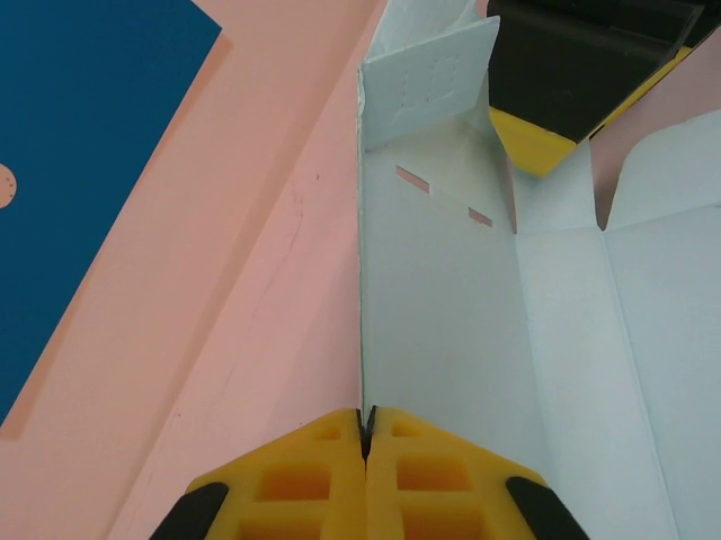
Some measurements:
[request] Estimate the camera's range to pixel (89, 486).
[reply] about 409 millimetres
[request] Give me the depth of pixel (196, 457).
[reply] about 381 millimetres
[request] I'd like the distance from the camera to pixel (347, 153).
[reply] about 422 millimetres
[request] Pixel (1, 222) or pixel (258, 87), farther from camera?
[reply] pixel (258, 87)
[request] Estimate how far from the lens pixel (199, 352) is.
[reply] about 450 millimetres
